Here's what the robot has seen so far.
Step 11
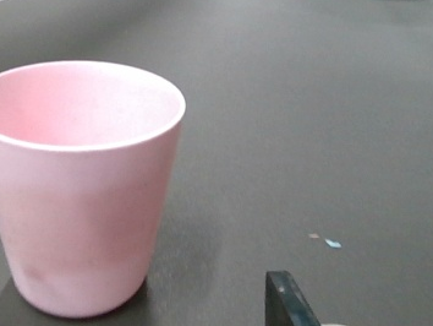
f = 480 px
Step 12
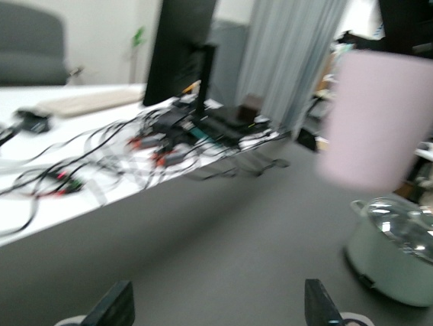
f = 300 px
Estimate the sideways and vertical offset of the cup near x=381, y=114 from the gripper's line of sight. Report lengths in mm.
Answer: 113 millimeters to the right, then 109 millimeters up
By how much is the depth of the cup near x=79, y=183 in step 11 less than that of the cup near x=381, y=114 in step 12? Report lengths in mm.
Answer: 65 millimeters
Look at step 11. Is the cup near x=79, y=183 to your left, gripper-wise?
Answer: yes
